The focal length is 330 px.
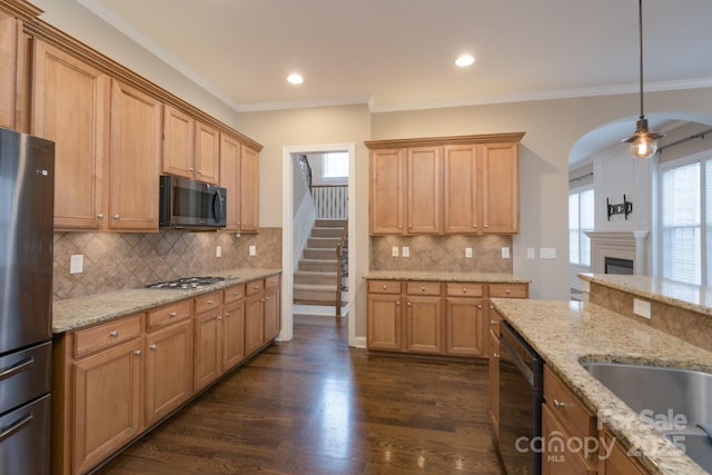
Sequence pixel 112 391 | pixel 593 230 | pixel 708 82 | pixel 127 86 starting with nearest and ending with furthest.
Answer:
pixel 112 391 < pixel 127 86 < pixel 708 82 < pixel 593 230

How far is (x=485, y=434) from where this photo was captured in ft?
7.91

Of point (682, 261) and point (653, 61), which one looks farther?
point (682, 261)

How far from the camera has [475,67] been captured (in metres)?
3.50

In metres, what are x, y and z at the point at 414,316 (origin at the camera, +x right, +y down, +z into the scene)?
(0.68, 0.92, 3.90)

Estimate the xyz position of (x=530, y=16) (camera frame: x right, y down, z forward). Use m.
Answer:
(1.40, -1.79, 2.70)

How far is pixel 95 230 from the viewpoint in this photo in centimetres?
224

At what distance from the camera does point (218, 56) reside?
10.9 ft

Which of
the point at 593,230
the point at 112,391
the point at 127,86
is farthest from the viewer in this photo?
the point at 593,230

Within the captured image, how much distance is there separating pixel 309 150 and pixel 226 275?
6.18 ft

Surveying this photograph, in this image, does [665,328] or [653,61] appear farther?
[653,61]

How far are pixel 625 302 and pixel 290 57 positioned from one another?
3398 millimetres

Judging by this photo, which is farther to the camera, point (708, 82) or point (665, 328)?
point (708, 82)

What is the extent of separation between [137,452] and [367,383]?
1.88m

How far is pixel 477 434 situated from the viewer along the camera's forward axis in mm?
2412

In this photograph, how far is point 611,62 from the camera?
3.41m

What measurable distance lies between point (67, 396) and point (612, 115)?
5.59 metres

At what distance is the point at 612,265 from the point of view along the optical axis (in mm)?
6324

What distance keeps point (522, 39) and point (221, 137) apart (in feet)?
10.2

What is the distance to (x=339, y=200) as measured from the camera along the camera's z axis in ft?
30.4

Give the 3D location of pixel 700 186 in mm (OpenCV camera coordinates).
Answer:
(4689, -697, 4555)

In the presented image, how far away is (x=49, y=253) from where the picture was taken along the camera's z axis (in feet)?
5.45

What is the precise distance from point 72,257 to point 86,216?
43 centimetres
